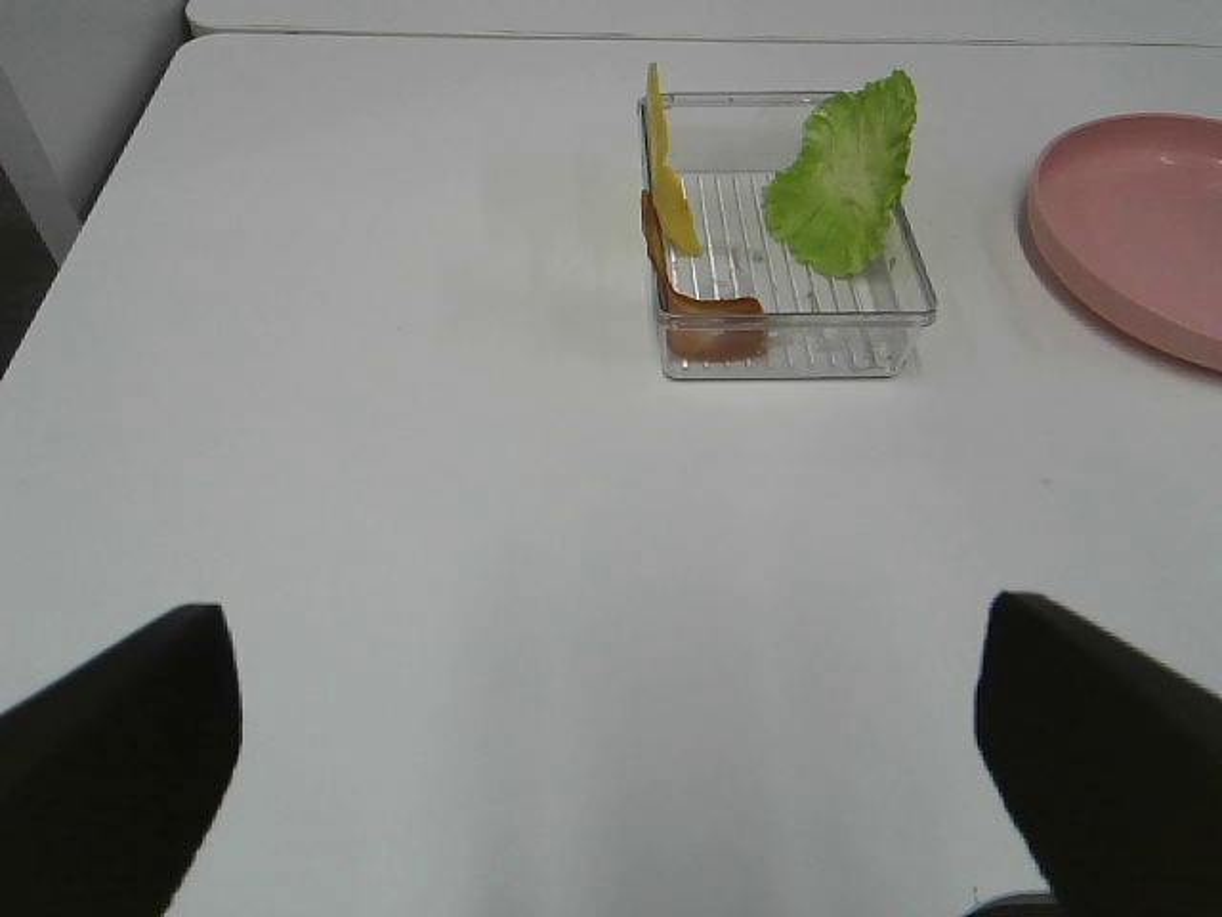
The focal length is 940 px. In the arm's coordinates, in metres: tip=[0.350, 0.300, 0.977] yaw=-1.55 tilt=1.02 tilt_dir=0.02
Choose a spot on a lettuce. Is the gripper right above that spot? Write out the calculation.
Lettuce: pixel (833, 199)
Going straight down, the gripper lands: below the image
Error right in the image: about 0.129 m
Error up in the image: about 0.359 m
Image right, in the arm's axes = (cos(yaw), sin(yaw)) = (cos(-1.55), sin(-1.55)) = (0.021, -1.000)
Image up, in the arm's axes = (-sin(yaw), cos(yaw)) = (1.000, 0.021)
Move = error right * image right + error up * image up = 0.129 * (0.021, -1.000) + 0.359 * (1.000, 0.021) = (0.362, -0.121) m
Target = tip + move = (0.350, 0.300) + (0.362, -0.121) = (0.712, 0.179) m
Length of the move = sqrt(0.362^2 + (-0.121)^2) = 0.382 m
Lined up (within 0.02 m)? 0.382 >= 0.02, so no
